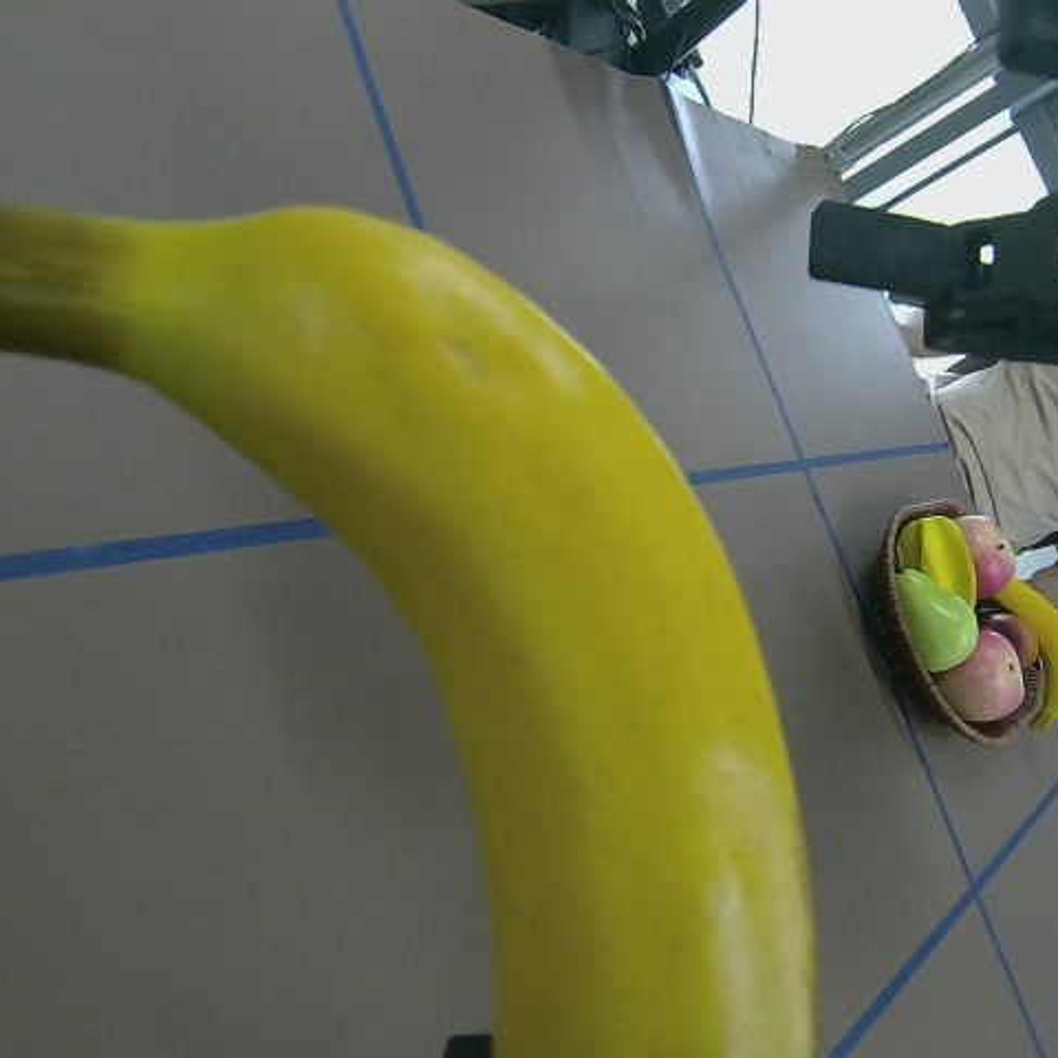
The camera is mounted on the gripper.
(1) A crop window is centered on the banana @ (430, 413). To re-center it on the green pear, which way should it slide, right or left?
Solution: right
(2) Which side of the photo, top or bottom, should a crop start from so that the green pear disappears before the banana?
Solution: bottom
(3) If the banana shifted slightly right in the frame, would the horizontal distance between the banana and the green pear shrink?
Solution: yes
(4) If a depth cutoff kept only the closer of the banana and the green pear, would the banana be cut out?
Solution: no
